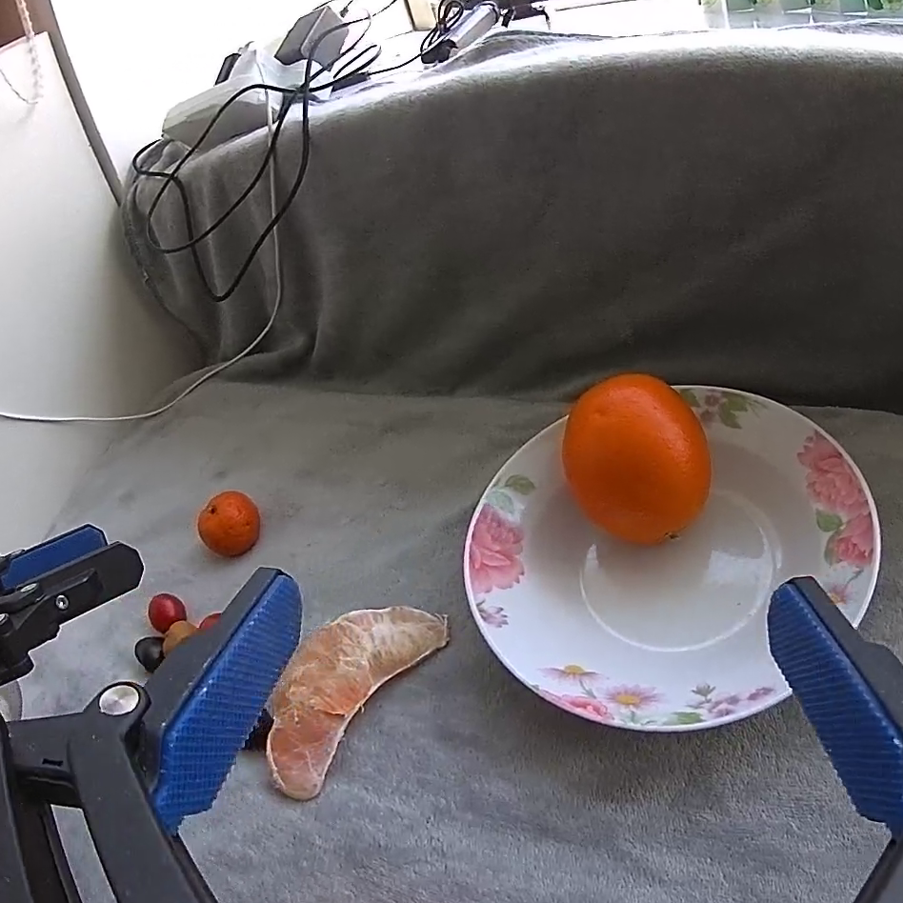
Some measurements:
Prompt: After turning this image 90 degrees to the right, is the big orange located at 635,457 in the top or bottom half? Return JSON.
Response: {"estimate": "bottom"}

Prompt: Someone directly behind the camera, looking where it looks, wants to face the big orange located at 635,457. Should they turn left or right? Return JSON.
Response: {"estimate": "right"}

